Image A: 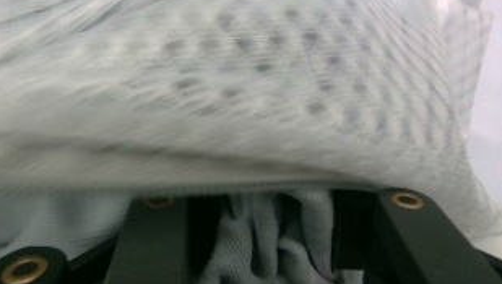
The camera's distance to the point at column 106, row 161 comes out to 67 mm.
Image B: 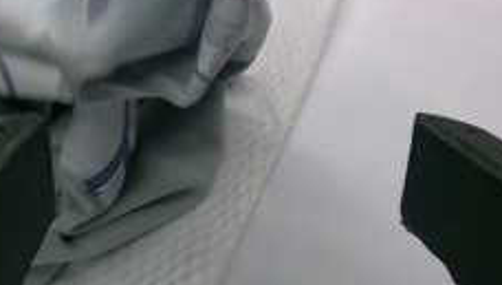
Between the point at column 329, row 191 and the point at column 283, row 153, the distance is 26 mm.
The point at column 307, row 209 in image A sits 85 mm from the camera.
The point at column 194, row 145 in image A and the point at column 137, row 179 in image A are 13 mm apart.
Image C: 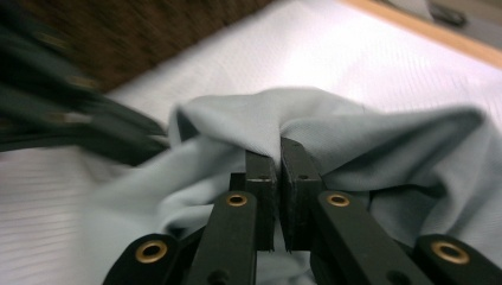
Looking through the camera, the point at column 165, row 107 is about 214 mm away.
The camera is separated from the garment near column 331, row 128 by 121 mm.
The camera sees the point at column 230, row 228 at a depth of 61 mm.
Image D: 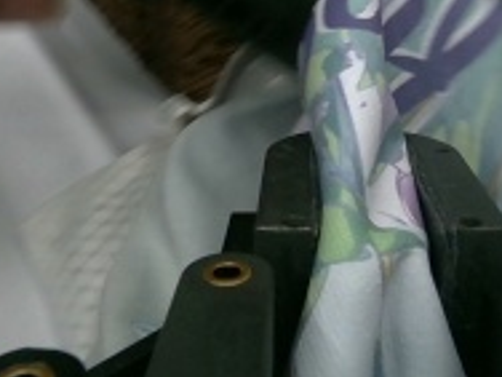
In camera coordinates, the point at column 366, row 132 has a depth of 87 mm.
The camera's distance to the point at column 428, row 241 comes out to 82 mm.
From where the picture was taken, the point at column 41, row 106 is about 246 mm away.
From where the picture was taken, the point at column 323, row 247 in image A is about 88 mm away.
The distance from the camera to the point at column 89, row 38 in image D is 269 mm.
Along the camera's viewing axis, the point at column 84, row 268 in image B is 173 mm out.
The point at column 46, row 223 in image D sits 213 mm from the camera.
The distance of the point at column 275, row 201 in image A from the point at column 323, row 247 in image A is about 16 mm.
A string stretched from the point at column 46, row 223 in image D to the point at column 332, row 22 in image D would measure 152 mm.
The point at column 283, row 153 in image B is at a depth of 222 mm.
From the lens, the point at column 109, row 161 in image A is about 67 mm away.
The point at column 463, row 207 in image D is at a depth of 79 mm.
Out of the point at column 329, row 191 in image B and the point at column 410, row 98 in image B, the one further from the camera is the point at column 410, row 98 in image B.
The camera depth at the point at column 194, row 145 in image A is 68 mm.
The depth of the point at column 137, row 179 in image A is 69 mm.
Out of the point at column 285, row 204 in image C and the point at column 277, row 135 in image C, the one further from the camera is the point at column 277, row 135 in image C.
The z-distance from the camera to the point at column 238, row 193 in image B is 203 mm.
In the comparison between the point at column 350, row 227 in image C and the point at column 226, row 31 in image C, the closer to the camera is the point at column 350, row 227 in image C.
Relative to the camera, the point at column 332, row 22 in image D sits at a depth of 92 mm.
